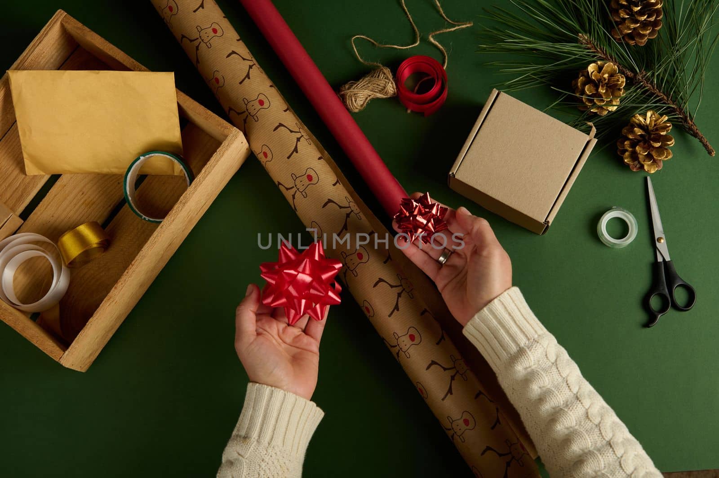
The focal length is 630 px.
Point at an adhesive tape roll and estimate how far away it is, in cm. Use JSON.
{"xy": [136, 173], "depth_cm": 78.6}
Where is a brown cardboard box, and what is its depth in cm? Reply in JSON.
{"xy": [519, 161], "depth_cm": 76.2}
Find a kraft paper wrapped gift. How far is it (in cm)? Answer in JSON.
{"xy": [95, 120], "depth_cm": 77.0}
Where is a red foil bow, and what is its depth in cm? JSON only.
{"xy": [301, 282], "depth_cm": 65.9}
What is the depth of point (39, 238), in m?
0.784
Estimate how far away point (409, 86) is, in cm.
85.7
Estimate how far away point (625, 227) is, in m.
0.825
